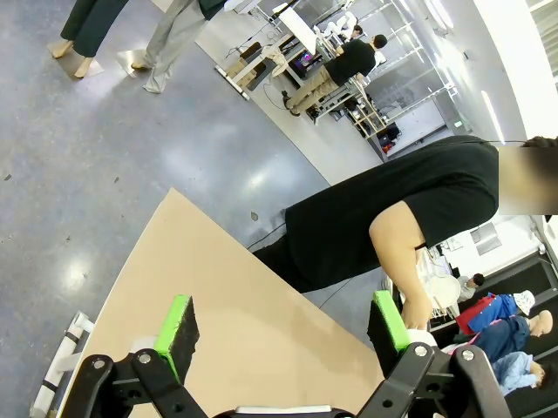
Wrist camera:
Tell me the distance from the viewpoint to the spot at pixel (179, 252). Measure in centimetres. Roughly is fine.
Maybe 57 cm.
What depth does the camera see the spot at pixel (64, 37) at (centimetres)? Roughly is fine.
Around 137 cm.
Tell me the distance between the spot at pixel (239, 324) and the spot at pixel (64, 37). Measure in centimetres. Roughly is fine.
About 191 cm.
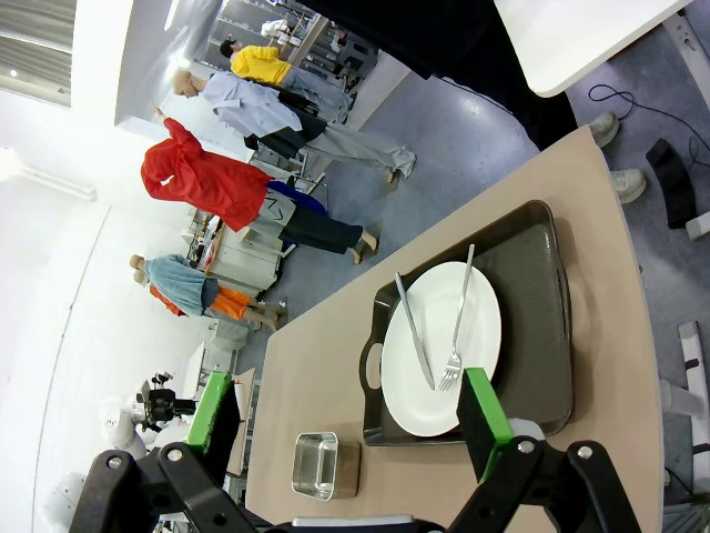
Tell me the distance from the viewpoint to the spot at pixel (430, 84). Measure in centimetres. Roughly is fine.
Maybe 277 cm.
What depth does the camera see the spot at pixel (67, 82) at (centimetres)? Roughly is fine.
Around 350 cm.
Tell me the distance between the spot at pixel (430, 84) and the spot at pixel (67, 82). Measure in centimetres. Roughly is fine.
About 415 cm.
